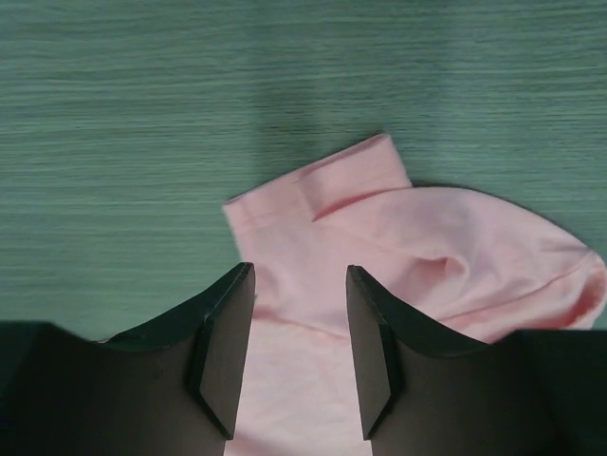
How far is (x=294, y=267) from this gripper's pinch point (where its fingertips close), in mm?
81

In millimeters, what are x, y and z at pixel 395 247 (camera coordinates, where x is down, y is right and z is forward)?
(12, 53, 219)

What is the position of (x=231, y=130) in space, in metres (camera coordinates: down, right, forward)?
(-0.054, -0.041, 0.209)

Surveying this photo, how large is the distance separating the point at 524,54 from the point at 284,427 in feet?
0.910

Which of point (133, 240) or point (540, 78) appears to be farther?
point (133, 240)

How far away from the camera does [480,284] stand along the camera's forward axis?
0.726 ft

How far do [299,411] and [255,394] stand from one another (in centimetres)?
3.4

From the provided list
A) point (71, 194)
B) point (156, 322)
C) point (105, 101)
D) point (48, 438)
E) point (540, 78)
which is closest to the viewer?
point (48, 438)

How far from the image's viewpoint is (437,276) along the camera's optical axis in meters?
0.223

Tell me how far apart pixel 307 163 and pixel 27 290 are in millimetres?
217

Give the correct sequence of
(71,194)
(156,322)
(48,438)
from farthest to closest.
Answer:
(71,194) > (156,322) > (48,438)

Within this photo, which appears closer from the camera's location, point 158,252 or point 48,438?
point 48,438

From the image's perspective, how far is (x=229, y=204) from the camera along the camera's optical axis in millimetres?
222

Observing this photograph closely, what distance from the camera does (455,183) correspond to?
0.205 metres

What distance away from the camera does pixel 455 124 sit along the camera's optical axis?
0.641 feet

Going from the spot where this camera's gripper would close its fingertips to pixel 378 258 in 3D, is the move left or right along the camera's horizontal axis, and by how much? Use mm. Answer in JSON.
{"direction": "right", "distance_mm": 47}

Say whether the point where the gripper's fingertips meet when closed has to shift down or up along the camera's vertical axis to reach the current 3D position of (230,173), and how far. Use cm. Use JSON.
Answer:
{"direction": "up", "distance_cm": 4.9}

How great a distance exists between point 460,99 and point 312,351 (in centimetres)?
17.6

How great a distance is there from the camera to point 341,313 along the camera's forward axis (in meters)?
0.236

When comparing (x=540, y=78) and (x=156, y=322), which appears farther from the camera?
(x=540, y=78)

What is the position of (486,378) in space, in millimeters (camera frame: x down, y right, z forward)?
(17, 21, 42)

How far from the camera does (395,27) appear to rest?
0.184 m

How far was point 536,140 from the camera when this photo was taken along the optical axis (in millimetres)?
193

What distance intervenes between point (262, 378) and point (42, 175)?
7.65 inches

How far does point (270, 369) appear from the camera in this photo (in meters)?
0.255

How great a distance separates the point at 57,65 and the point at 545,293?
31.2 cm

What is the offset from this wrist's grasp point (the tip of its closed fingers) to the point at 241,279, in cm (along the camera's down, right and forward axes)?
(-0.1, -1.8, -2.7)
